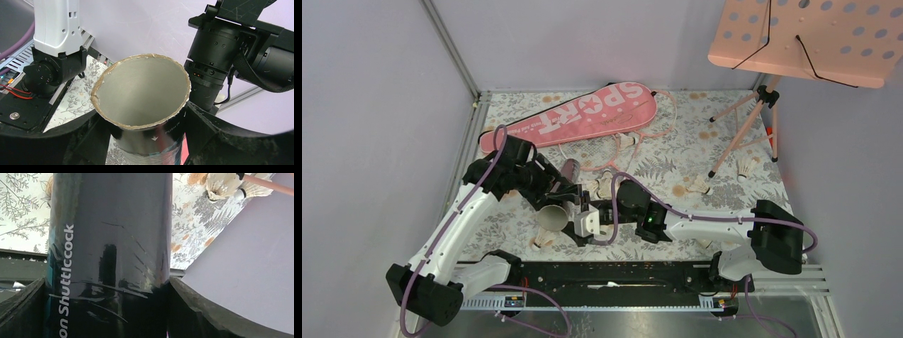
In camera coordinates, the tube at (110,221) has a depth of 10.9 centimetres.
